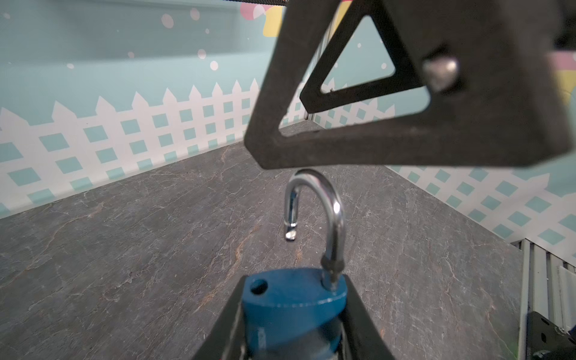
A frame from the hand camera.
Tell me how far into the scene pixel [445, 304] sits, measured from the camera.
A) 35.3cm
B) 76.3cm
A)
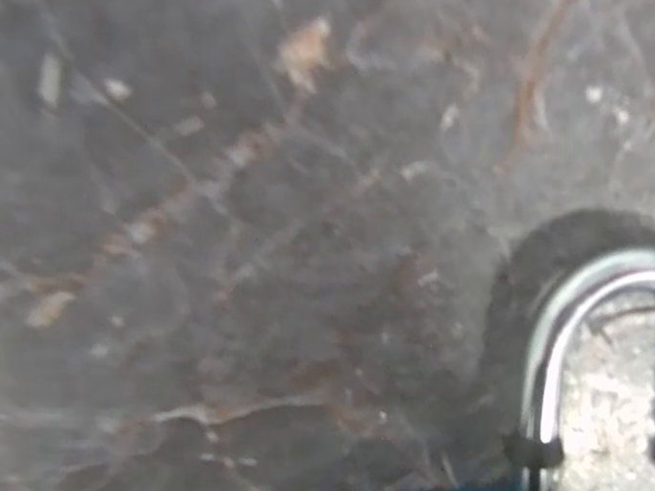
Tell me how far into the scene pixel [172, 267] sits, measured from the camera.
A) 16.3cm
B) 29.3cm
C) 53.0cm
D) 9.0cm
D)
